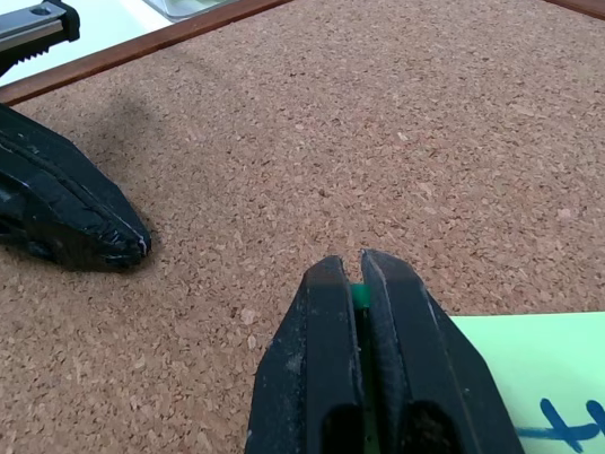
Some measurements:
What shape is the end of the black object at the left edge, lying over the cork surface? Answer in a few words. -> Tapered to a blunt point
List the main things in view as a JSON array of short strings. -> ["cork board with a brown frame", "black gripper fingers", "light green paper with blue marks", "black tapered object", "black and grey object at the top left"]
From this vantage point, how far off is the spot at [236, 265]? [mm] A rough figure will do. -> 117 mm.
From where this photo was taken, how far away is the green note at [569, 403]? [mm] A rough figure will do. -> 84 mm.
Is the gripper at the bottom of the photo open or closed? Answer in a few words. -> Closed, or nearly so
